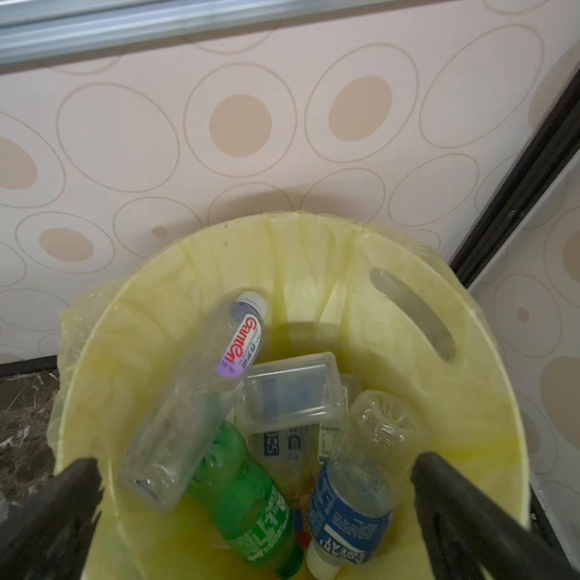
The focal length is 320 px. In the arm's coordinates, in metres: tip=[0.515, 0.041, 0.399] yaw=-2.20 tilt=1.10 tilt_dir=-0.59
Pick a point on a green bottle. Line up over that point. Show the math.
Green bottle: pixel (245, 497)
Spot straight below the gripper: (277, 518)
Offset right in the picture ~ -0.024 m
Offset up in the picture ~ 0.013 m
Picture right, in the arm's axes = (cos(yaw), sin(yaw)) = (cos(-2.20), sin(-2.20)) = (-0.589, -0.808)
Picture up, in the arm's axes = (-sin(yaw), cos(yaw)) = (0.808, -0.589)
Move = offset right * picture right + offset up * picture up = -0.024 * (-0.589, -0.808) + 0.013 * (0.808, -0.589) = (0.025, 0.012) m
Target = tip + move = (0.515, 0.041) + (0.025, 0.012) = (0.540, 0.053) m
Distance to move = sqrt(0.025**2 + 0.012**2) = 0.028 m
Lined up before the move (within 0.02 m)? 0.028 >= 0.02, so no
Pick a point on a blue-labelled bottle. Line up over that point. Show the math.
Blue-labelled bottle: pixel (355, 492)
Spot straight below the gripper: (277, 518)
Offset right in the picture ~ 0.064 m
Offset up in the picture ~ 0.014 m
Picture right, in the arm's axes = (cos(yaw), sin(yaw)) = (cos(-2.20), sin(-2.20)) = (-0.589, -0.808)
Picture up, in the arm's axes = (-sin(yaw), cos(yaw)) = (0.808, -0.589)
Move = offset right * picture right + offset up * picture up = 0.064 * (-0.589, -0.808) + 0.014 * (0.808, -0.589) = (-0.026, -0.060) m
Target = tip + move = (0.515, 0.041) + (-0.026, -0.060) = (0.489, -0.019) m
Distance to move = sqrt((-0.026)**2 + (-0.060)**2) = 0.065 m
Lined up before the move (within 0.02 m)? 0.065 >= 0.02, so no
